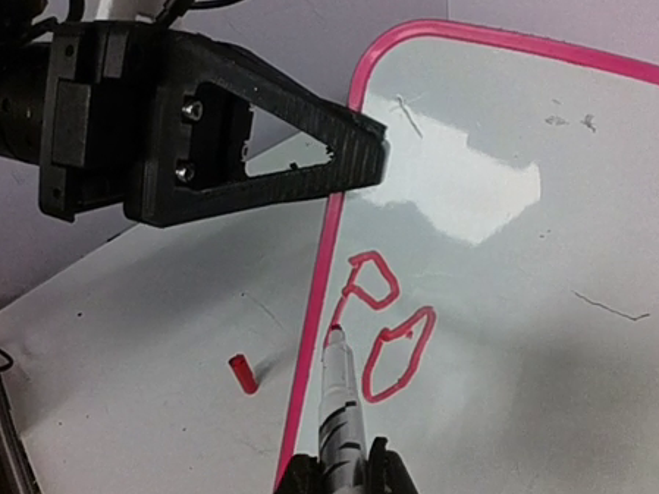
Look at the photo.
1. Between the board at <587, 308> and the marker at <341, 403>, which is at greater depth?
the board
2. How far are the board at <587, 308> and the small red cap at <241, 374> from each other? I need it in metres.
0.275 m
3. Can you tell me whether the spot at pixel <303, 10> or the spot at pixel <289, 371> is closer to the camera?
the spot at pixel <289, 371>
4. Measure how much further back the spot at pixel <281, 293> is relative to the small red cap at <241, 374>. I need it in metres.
0.087 m
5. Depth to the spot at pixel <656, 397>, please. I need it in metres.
0.135 m
